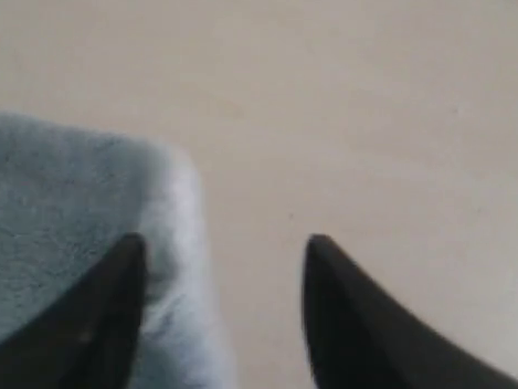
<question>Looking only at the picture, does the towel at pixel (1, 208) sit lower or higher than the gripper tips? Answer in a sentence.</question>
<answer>In the picture, the towel at pixel (1, 208) appears higher than the gripper tips.</answer>
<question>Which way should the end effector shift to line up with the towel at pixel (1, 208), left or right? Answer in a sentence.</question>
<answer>To grasp the towel at pixel (1, 208), the jaws have to slide left.</answer>
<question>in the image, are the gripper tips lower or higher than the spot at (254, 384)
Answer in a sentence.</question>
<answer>In the image, the gripper tips appear higher than the spot at (254, 384).</answer>
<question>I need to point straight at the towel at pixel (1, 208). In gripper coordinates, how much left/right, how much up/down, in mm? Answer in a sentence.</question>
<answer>The gripper should go 85 mm to the left and 29 mm down.</answer>
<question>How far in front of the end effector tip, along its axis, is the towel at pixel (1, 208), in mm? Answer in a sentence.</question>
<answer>Only counting the approach direction, the towel at pixel (1, 208) is forward of the fingertip plane by 84 mm.</answer>
